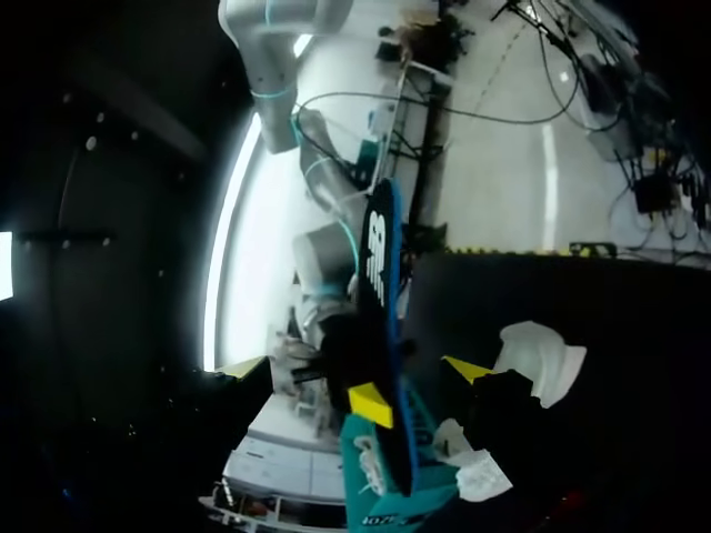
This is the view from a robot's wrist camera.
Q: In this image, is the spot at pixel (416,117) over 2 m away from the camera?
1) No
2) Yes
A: 2
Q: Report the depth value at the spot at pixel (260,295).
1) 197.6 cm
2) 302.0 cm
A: 2
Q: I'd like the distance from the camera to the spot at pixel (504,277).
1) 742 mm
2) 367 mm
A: 2
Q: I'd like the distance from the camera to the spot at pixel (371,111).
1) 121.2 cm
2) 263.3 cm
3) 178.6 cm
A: 2
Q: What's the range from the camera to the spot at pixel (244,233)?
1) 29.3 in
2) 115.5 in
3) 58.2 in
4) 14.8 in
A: 2
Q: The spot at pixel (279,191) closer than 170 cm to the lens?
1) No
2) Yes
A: 1
